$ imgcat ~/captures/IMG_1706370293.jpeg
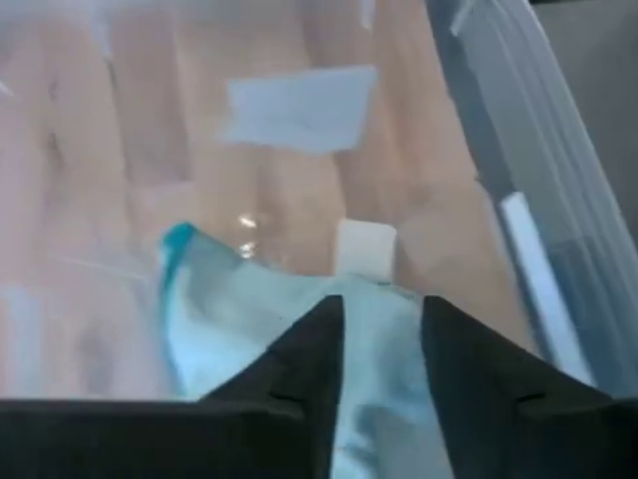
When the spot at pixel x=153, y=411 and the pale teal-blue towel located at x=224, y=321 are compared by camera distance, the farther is the pale teal-blue towel located at x=224, y=321.
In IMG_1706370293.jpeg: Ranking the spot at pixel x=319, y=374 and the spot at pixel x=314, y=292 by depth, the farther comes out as the spot at pixel x=314, y=292.
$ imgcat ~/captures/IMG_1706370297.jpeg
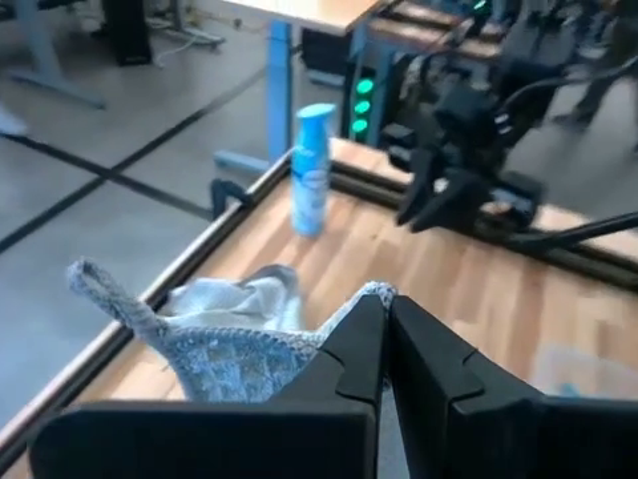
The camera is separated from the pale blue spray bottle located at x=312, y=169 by 69.0 cm.
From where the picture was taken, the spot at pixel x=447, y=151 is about 43.0 cm away.
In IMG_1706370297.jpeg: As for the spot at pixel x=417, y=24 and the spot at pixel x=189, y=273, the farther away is the spot at pixel x=417, y=24.
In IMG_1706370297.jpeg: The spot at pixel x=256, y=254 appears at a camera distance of 75.2 cm.
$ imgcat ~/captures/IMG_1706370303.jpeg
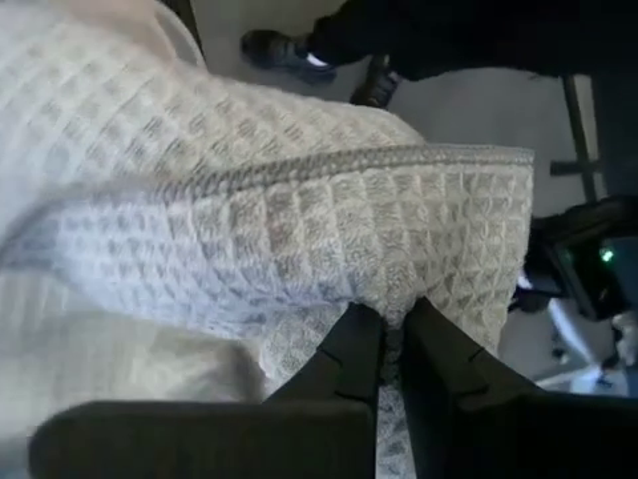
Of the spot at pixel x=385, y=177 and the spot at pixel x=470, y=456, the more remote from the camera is the spot at pixel x=385, y=177.
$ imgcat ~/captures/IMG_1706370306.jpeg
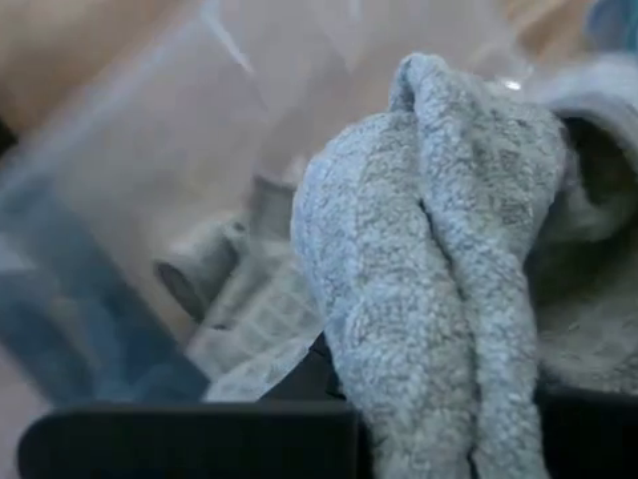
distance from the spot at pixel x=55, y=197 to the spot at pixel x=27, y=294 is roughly 6.3 cm
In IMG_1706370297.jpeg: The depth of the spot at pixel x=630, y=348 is 64.9 cm.
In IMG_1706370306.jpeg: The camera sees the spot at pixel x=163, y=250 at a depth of 27.5 cm.
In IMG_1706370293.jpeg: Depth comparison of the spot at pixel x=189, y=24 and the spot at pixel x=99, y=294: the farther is the spot at pixel x=189, y=24.
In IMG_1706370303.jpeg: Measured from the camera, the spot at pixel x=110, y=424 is 3.5 cm away.
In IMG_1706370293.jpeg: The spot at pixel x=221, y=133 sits 28.7 cm from the camera.
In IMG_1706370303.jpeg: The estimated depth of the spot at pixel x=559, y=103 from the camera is 135.9 cm.
